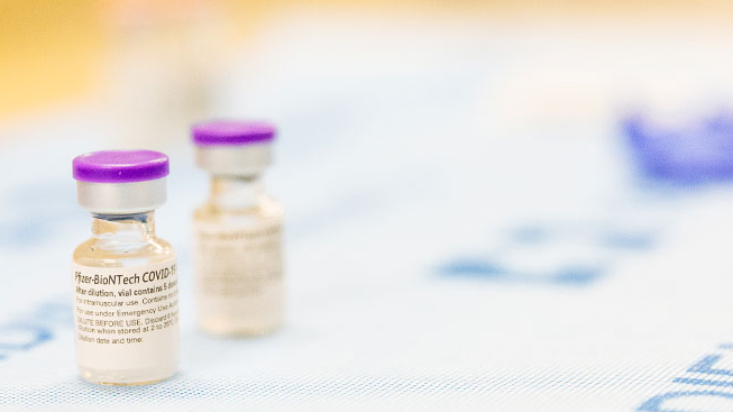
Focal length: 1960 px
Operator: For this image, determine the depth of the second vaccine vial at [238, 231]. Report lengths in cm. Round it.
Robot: I'd estimate 33 cm.
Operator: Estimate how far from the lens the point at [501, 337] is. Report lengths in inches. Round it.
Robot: It's 13 in away.
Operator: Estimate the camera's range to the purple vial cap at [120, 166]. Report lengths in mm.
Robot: Its depth is about 298 mm.
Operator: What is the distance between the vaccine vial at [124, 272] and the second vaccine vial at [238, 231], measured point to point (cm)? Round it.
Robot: I get 3 cm.
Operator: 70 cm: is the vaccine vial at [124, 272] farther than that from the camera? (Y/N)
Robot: N
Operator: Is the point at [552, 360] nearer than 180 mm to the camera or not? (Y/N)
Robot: N
